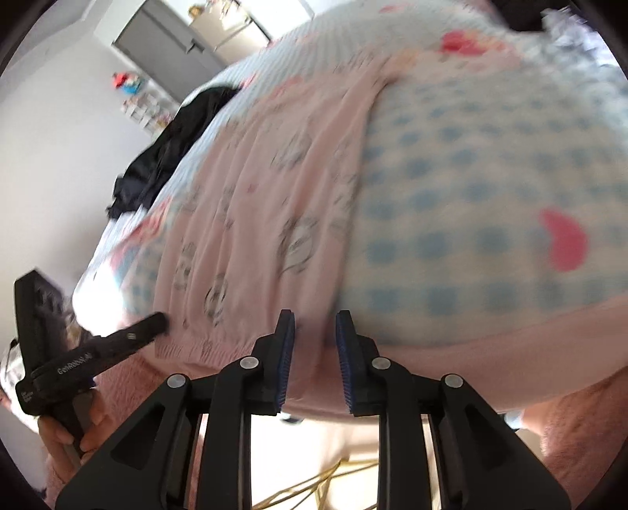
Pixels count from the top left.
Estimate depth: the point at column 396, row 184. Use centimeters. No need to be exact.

14 centimeters or so.

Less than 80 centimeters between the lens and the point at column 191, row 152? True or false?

True.

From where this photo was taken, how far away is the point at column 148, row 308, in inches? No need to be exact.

The point at column 148, row 308 sits about 9 inches away.

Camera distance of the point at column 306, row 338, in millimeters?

Approximately 129 millimeters.

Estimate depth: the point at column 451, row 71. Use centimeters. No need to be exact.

Somewhere near 17 centimeters.

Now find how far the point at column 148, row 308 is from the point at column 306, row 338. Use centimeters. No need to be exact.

That's roughly 22 centimeters.

